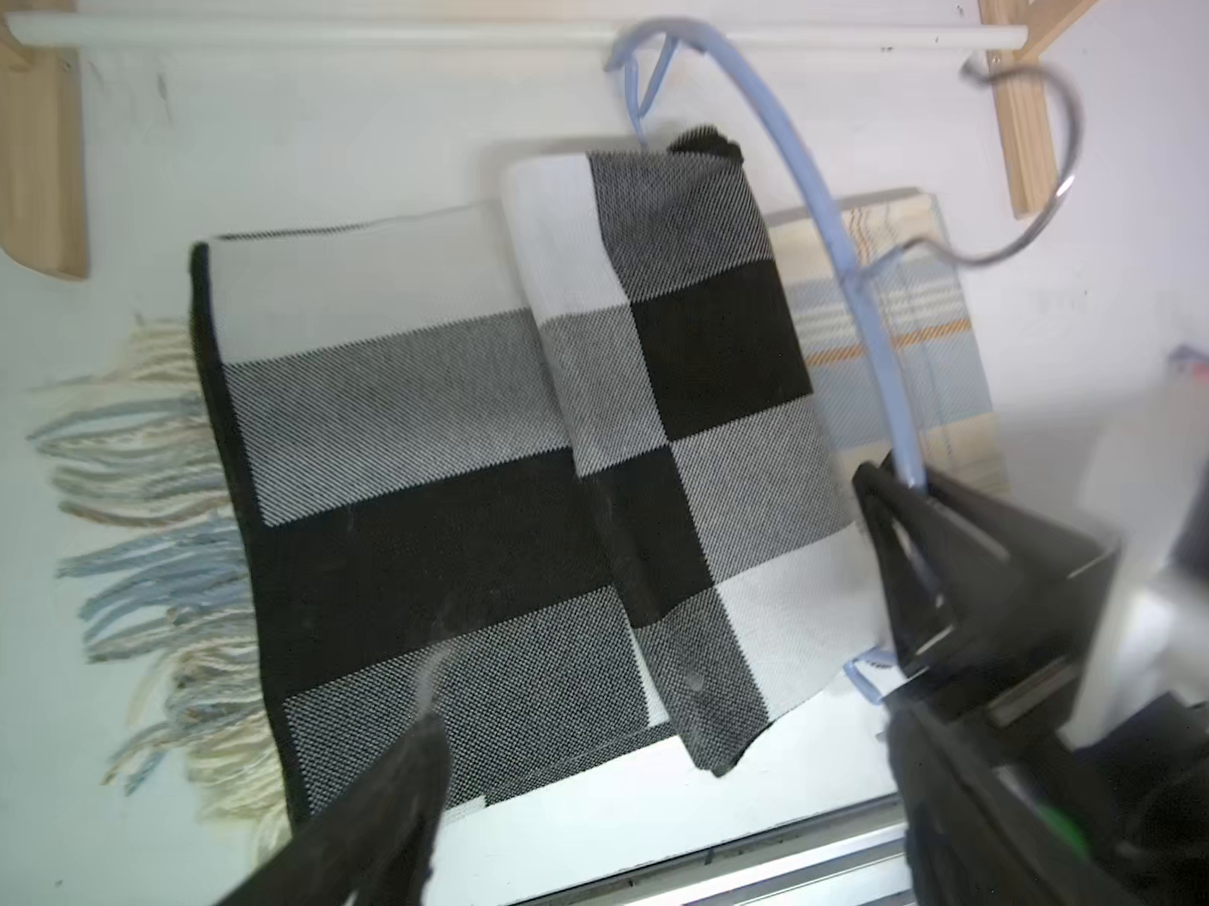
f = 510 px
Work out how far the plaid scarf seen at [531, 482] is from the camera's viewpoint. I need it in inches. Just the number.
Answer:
10.9
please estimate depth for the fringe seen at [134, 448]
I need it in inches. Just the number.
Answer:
10.5
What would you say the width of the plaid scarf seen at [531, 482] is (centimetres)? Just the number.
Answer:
30.1
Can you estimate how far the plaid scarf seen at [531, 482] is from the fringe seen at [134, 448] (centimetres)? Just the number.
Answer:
20.6
